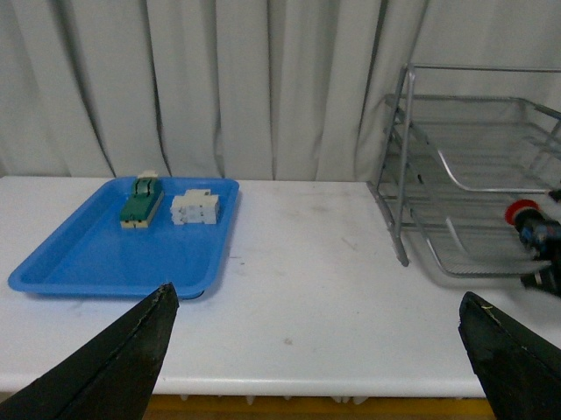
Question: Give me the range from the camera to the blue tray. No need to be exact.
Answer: It's roughly 54 cm from the lens.

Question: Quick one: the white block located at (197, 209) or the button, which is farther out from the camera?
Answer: The white block lies farther out.

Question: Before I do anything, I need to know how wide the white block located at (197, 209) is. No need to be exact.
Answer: Around 8 cm, I'd say.

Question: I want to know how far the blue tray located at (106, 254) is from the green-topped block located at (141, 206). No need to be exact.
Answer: Looks like 10 cm.

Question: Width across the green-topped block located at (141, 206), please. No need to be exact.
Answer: The green-topped block located at (141, 206): about 5 cm.

